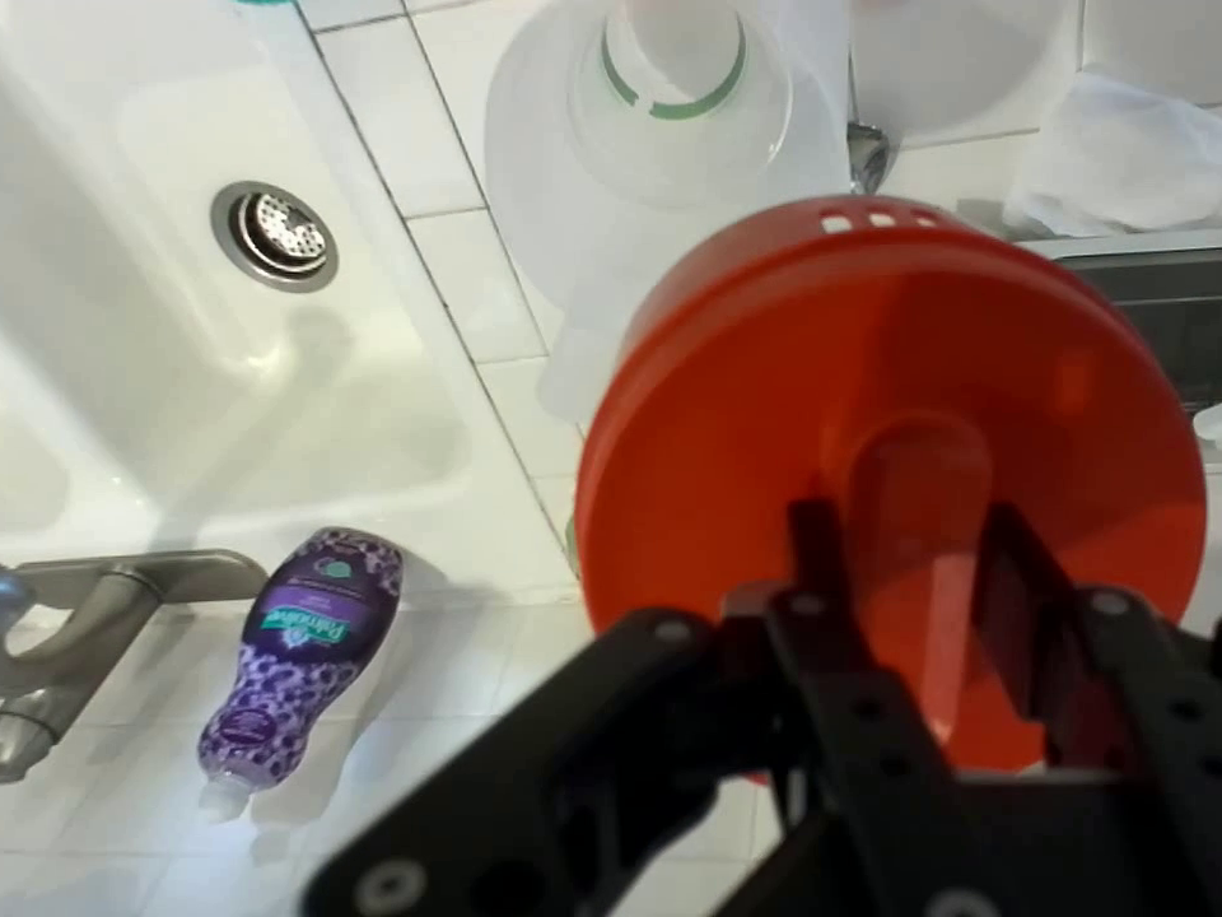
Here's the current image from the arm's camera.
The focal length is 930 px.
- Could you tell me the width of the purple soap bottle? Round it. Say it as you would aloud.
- Nine centimetres.
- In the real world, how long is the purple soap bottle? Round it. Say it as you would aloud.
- Twenty-three centimetres.
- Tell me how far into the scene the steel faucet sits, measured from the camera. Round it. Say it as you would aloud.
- Eighty-one centimetres.
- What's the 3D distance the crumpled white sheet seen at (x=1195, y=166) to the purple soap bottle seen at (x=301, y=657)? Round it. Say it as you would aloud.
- Sixty-seven centimetres.
